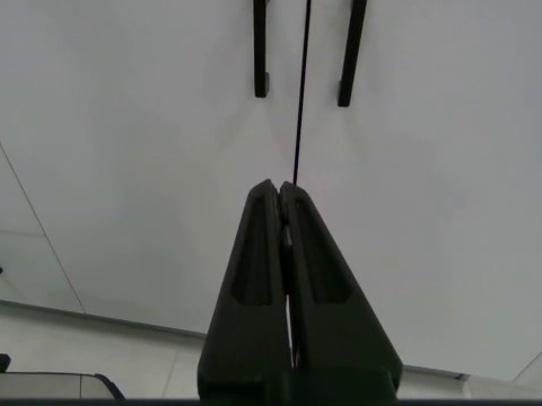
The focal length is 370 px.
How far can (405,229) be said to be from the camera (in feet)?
1.50

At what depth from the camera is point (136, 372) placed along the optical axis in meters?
0.73

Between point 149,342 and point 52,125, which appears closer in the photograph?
point 52,125

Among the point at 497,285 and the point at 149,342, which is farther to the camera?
the point at 149,342

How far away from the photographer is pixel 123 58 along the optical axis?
1.208 ft

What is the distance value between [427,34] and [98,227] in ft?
1.58

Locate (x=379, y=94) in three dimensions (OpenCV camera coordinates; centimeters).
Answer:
(10.4, -10.3, 35.6)

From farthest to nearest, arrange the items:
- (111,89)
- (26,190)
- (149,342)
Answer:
(149,342) > (26,190) > (111,89)

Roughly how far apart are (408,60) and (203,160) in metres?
0.24

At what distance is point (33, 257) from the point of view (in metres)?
0.62

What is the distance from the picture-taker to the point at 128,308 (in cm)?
67.2

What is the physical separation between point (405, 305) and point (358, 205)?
20.5 centimetres

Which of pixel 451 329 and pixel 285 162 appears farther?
pixel 451 329

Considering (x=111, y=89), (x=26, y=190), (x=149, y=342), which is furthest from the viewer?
(x=149, y=342)

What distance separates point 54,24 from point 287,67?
0.771 ft

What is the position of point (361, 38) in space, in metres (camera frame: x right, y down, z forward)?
(0.079, -0.143, 0.325)

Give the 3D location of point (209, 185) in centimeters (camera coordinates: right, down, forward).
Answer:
(-7.6, -2.0, 45.9)

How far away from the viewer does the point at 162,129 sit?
0.42 m

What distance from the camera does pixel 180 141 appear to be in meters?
0.42

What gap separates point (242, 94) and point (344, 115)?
106 mm

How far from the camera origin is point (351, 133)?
38.6cm

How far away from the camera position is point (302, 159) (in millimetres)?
414

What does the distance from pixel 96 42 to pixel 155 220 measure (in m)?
0.24
